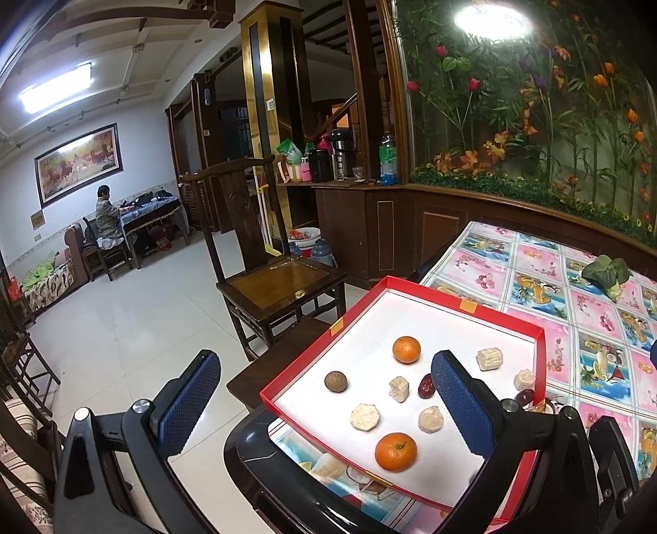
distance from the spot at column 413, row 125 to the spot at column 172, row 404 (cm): 163.3
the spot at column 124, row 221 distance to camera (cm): 246.7
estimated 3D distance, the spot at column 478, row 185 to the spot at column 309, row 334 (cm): 118.0
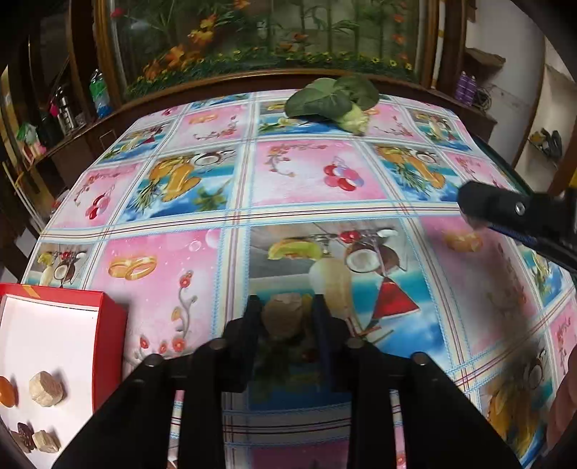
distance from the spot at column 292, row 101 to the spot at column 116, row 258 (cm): 29.5
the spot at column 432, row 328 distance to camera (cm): 11.1
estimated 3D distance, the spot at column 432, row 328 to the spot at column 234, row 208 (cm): 17.4
